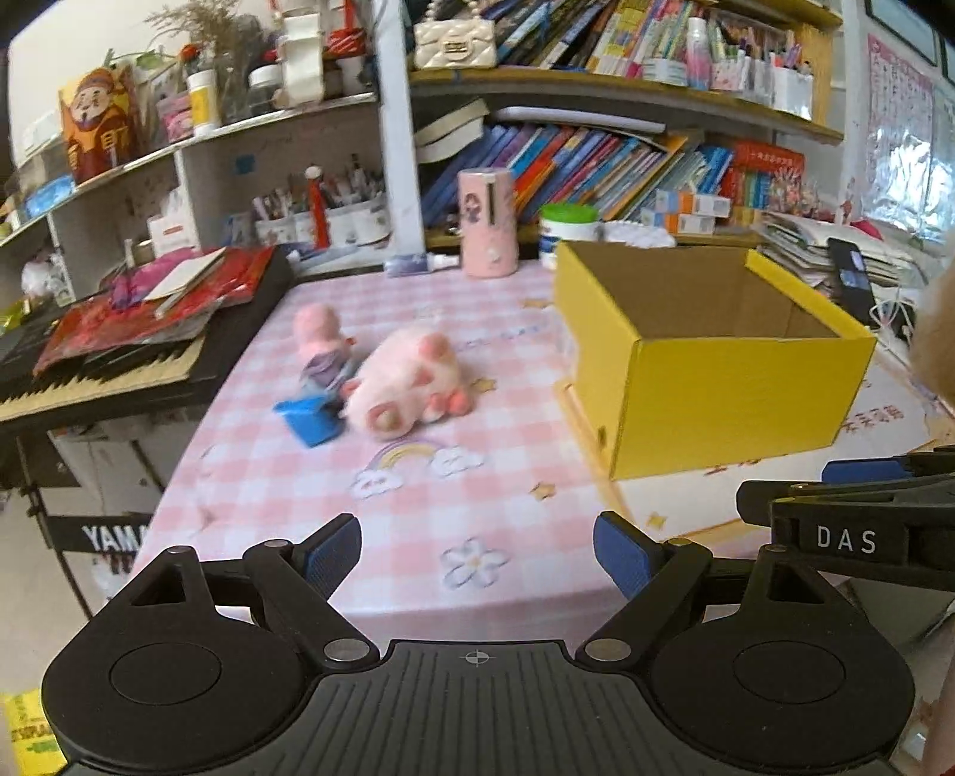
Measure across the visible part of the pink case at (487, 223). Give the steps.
Real span ≈ 8.3 cm
Opposite edges: (460, 224), (516, 222)
Apparent span = √((516 - 460)² + (224 - 222)²) = 56 px
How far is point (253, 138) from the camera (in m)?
0.777
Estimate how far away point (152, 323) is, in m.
0.495
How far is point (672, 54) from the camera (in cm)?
57.7
